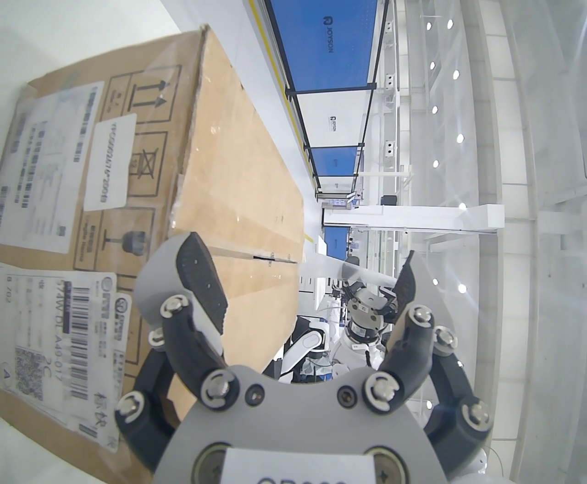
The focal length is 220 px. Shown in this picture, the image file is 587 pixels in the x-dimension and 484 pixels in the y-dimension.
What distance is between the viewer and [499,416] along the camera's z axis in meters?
3.824

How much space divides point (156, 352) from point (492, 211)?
221.60 inches

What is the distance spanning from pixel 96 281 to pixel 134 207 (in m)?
0.040

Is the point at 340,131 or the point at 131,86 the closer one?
the point at 131,86

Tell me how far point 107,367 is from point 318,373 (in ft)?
9.354

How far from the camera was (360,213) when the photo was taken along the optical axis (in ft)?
20.415

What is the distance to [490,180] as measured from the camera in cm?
438.6

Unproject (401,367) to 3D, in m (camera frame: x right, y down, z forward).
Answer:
(0.031, 0.038, 0.065)

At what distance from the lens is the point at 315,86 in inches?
107.76

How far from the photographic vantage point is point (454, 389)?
0.066 meters

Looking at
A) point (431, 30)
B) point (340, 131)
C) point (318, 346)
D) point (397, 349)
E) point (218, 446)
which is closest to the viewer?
point (218, 446)

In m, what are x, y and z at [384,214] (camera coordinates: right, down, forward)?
(2.279, -0.739, 5.800)

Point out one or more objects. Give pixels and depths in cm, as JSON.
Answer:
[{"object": "white printed label", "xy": [110, 160], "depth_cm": 10.9}, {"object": "barcode sticker", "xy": [87, 320], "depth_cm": 10.1}]

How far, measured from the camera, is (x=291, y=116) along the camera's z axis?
3.136 metres

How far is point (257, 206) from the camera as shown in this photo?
0.200 metres

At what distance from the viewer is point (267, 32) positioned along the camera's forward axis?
2.054 meters

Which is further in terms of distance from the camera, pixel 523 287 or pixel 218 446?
pixel 523 287

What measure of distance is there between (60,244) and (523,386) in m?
6.444
